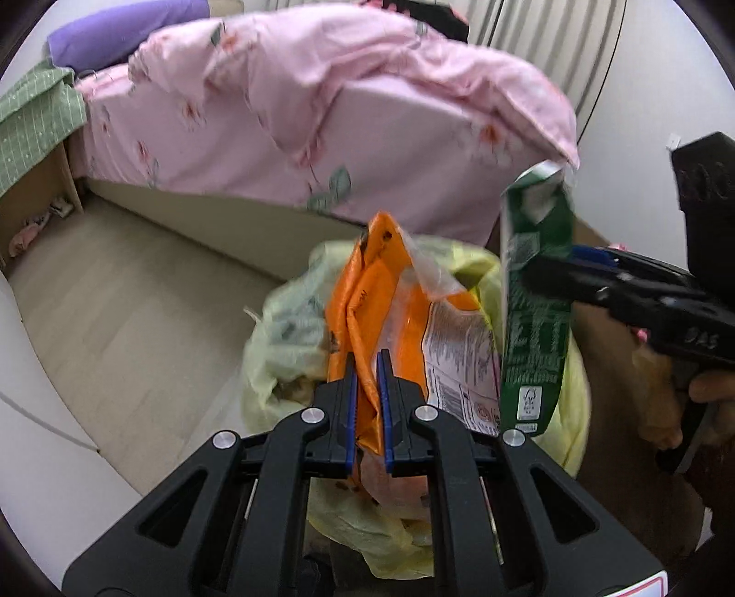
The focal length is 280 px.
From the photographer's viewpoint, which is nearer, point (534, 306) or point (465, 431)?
point (465, 431)

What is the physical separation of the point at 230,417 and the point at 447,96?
76.4 cm

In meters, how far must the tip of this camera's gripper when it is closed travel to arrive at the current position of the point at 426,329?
0.047

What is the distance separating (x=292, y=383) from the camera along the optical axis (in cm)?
12.8

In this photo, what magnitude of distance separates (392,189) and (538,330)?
0.396 m

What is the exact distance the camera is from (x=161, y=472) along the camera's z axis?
409 millimetres

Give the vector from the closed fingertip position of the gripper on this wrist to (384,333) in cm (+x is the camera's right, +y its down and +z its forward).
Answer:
(1.1, -1.4, 1.2)

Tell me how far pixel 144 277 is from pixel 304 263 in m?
0.555

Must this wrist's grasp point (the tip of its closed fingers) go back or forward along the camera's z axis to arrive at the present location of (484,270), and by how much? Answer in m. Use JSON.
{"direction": "forward", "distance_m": 0.072}

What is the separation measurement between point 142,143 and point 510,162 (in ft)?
3.060

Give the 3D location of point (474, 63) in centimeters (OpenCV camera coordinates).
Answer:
(17.4, -36.4, 31.0)

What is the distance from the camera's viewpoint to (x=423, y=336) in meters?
0.154

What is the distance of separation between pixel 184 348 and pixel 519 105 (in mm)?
853

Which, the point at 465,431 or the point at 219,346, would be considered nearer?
the point at 465,431

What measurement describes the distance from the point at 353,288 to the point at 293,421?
0.075 m

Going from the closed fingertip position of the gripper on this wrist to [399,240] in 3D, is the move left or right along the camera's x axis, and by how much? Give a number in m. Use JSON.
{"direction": "right", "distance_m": 0.020}

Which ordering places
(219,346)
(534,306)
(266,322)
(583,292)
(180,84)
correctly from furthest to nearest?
1. (219,346)
2. (180,84)
3. (266,322)
4. (534,306)
5. (583,292)

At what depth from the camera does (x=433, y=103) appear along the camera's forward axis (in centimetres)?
34.7

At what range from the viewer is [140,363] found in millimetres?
547

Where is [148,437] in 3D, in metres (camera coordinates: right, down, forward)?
(-0.503, 0.337, 0.446)

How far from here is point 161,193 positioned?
0.675m

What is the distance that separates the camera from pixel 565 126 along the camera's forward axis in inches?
10.60

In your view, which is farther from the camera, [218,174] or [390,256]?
[218,174]

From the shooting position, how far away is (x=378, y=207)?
19.49 inches

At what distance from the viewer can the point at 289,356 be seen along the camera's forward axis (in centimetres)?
13.2

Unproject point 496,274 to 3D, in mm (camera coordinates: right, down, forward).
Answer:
(100, -14, 197)

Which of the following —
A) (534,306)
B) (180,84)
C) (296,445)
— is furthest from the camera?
(180,84)
